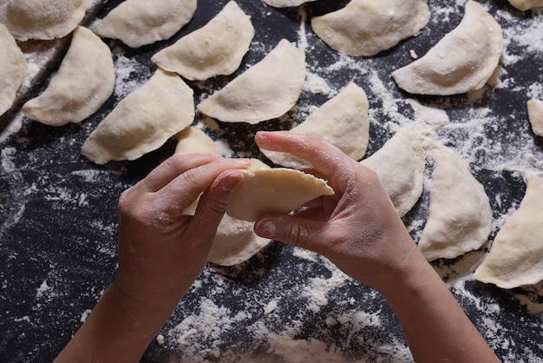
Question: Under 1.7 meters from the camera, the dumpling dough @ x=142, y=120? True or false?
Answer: True.

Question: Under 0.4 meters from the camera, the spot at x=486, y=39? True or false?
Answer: False.

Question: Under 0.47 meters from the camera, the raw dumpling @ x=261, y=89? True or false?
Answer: False.

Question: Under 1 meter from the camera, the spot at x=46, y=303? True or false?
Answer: True.

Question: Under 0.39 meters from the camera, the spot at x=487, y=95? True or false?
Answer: False.

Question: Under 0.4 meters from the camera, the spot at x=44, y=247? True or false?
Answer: False.

